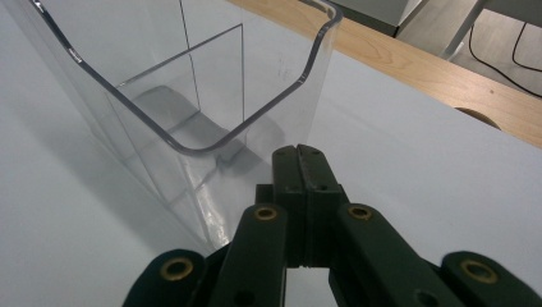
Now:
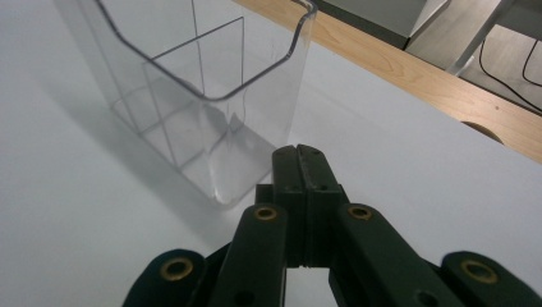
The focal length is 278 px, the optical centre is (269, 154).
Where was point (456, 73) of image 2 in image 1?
[448, 58]
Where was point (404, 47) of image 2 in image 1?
[394, 35]
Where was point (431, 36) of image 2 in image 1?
[420, 24]
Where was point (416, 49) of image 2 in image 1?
[405, 37]
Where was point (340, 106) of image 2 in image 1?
[326, 98]
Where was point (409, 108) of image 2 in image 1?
[400, 96]
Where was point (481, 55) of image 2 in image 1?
[470, 41]
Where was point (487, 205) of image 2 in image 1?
[488, 197]
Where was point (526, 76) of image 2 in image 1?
[515, 59]
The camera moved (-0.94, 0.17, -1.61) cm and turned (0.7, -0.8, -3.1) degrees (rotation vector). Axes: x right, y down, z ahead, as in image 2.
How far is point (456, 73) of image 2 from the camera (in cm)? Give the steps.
Match in image 1: (448, 58)
Lens distortion: small
Without the rotation = (448, 58) rotated by (-0.7, 0.8, 3.1) degrees = (458, 71)
Disparity in x = 458 - 456 = 2 px, too small to triangulate
Depth by eye ≈ 131.1 cm
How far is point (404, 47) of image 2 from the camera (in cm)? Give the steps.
Match in image 1: (394, 35)
Lens distortion: small
Without the rotation = (394, 35) rotated by (-0.7, 0.8, 3.1) degrees = (404, 45)
Disparity in y = 45 - 47 = -2 px, too small to triangulate
Depth by eye ≈ 144.2 cm
